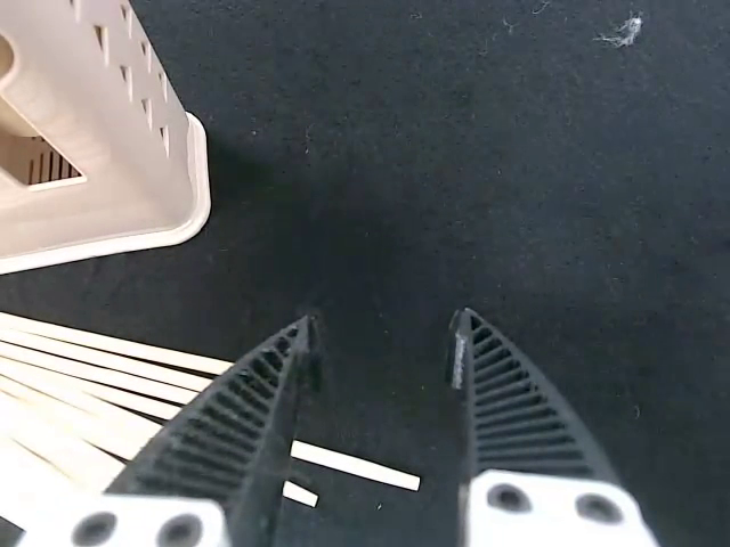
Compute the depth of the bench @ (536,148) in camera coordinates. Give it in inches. 9.3
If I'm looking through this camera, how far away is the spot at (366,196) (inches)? 9.2
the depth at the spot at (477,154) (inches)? 9.3
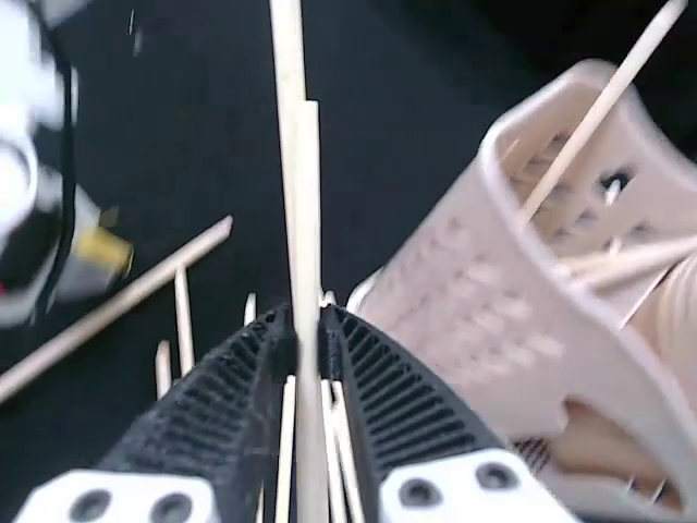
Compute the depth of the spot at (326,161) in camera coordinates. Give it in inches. 12.3
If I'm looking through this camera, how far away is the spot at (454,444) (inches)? 3.4
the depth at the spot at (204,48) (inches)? 12.6
